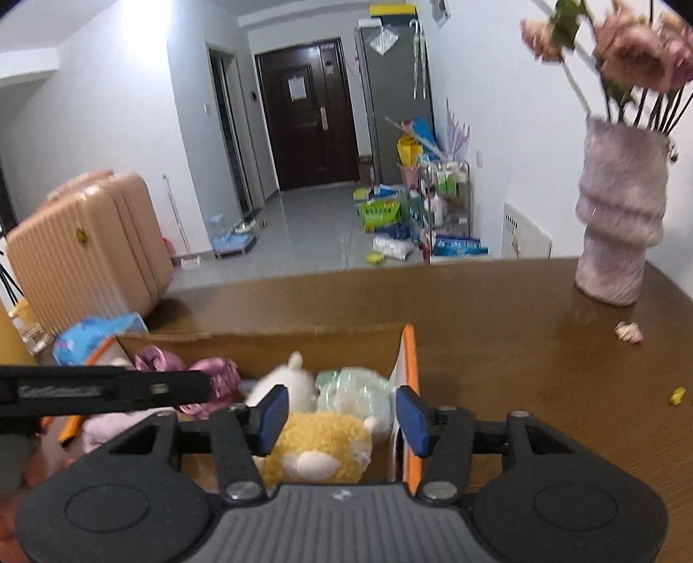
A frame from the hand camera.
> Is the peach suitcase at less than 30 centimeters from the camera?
no
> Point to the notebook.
not in the image
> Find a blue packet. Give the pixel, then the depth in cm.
(96, 336), 33.0 centimeters
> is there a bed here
no
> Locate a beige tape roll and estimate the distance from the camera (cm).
not in frame
